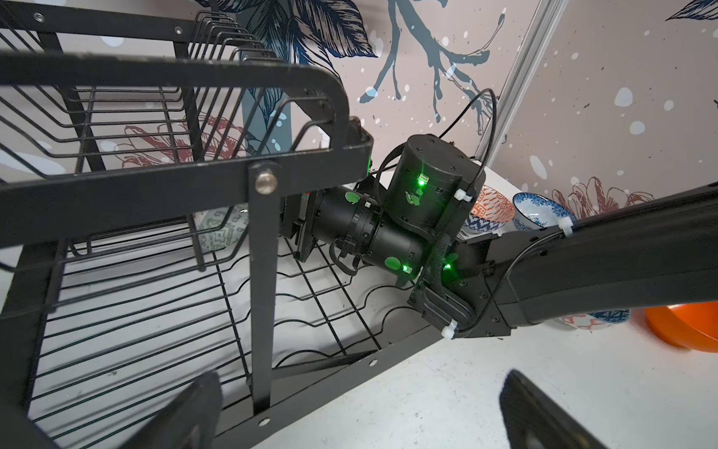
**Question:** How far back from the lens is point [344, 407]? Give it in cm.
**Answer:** 28.1cm, roughly.

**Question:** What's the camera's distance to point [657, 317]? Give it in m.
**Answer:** Roughly 0.409m.

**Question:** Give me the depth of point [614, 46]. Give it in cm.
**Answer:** Its depth is about 55.9cm.

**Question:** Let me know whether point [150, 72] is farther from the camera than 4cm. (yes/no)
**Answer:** Yes.

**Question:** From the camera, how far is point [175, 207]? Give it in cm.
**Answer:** Approximately 9.3cm.

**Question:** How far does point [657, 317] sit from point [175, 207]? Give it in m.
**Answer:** Approximately 0.591m.

